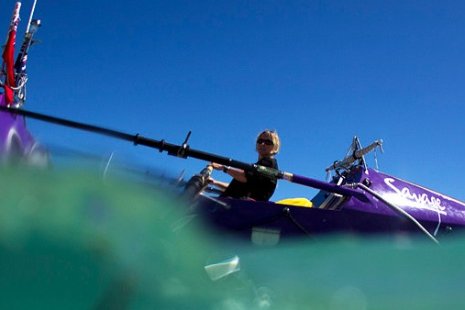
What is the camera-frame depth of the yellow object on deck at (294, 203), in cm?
412.3
